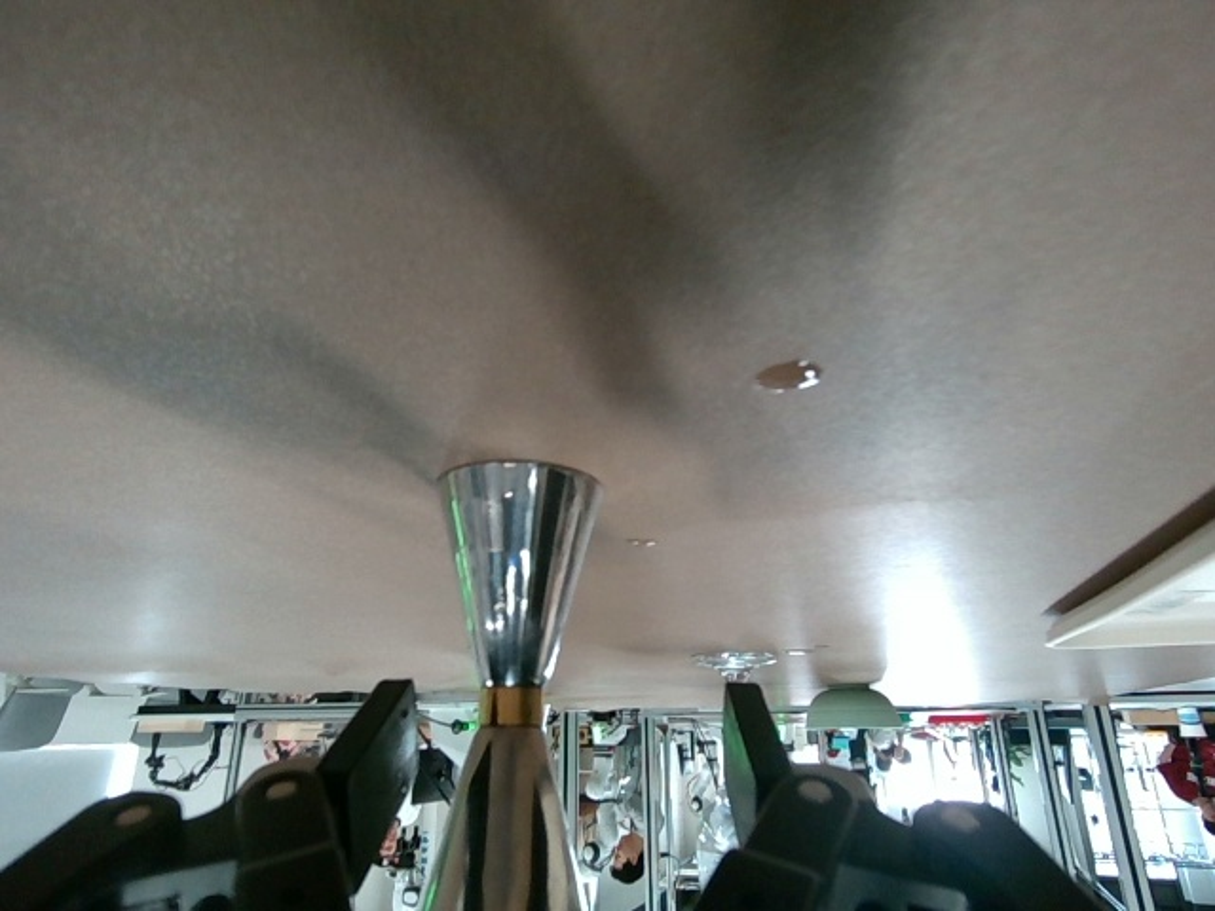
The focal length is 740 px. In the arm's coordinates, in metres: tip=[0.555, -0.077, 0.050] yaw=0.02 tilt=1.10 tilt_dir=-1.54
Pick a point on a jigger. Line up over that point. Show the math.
Jigger: pixel (517, 570)
Going straight down, the gripper lands at: (567, 741)
Gap right in the picture ~ -0.011 m
Gap up in the picture ~ 0.007 m
Picture right, in the arm's axes = (cos(yaw), sin(yaw)) = (cos(0.02), sin(0.02)) = (1.000, 0.020)
Picture up, in the arm's axes = (-sin(yaw), cos(yaw)) = (-0.020, 1.000)
Move = gap right * picture right + gap up * picture up = -0.011 * (1.000, 0.020) + 0.007 * (-0.020, 1.000) = (-0.011, 0.007) m
Goal = tip + move = (0.555, -0.077) + (-0.011, 0.007) = (0.544, -0.070) m
Distance to move = sqrt((-0.011)**2 + 0.007**2) = 0.013 m
Lined up before the move (within 0.02 m)? 0.013 < 0.02, so yes
